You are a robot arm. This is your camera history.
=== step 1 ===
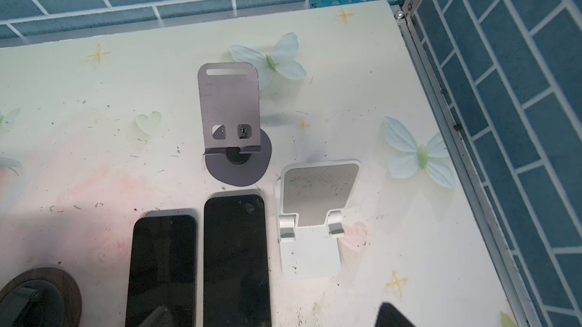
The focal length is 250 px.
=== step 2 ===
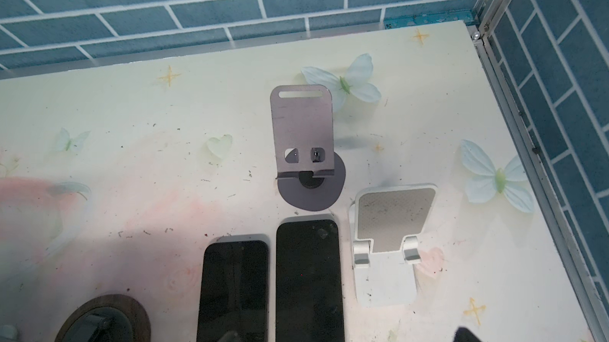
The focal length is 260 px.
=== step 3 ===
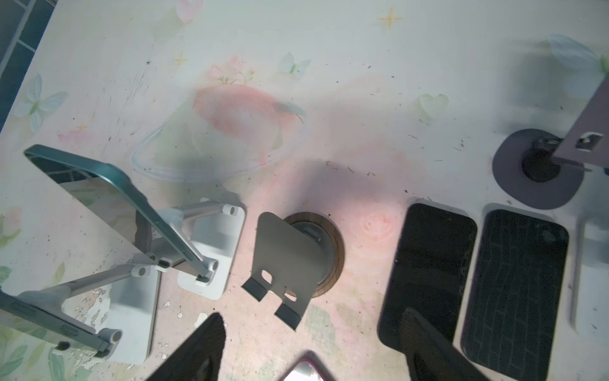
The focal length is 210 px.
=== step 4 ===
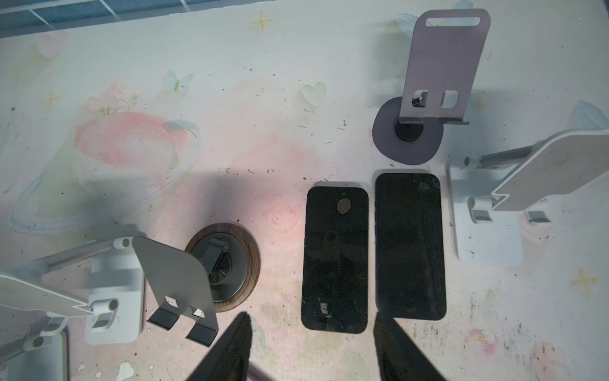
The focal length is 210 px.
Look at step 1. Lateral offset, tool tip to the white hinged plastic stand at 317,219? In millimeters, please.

The TCP must translate sideways to align with the white hinged plastic stand at 317,219, by 50 millimetres to the right.

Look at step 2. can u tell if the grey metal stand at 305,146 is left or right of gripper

With respect to the fingers, the grey metal stand at 305,146 is located on the left.

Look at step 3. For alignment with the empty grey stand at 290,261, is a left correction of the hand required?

Yes.

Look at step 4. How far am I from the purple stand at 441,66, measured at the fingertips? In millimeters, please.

From the end effector fingertips to the purple stand at 441,66 it is 220 millimetres.

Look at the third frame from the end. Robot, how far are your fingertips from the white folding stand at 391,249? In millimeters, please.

The straight-line distance between the gripper tips and the white folding stand at 391,249 is 180 millimetres.

